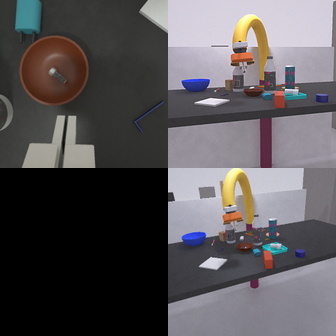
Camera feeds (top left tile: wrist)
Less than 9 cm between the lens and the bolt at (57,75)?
No.
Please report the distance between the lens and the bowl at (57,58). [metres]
Approximately 0.225 m.
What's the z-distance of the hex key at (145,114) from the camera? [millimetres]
Approximately 215 mm.
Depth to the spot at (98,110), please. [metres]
Approximately 0.223 m.
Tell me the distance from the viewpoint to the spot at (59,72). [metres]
Approximately 0.224 m.
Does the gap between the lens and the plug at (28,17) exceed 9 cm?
Yes.
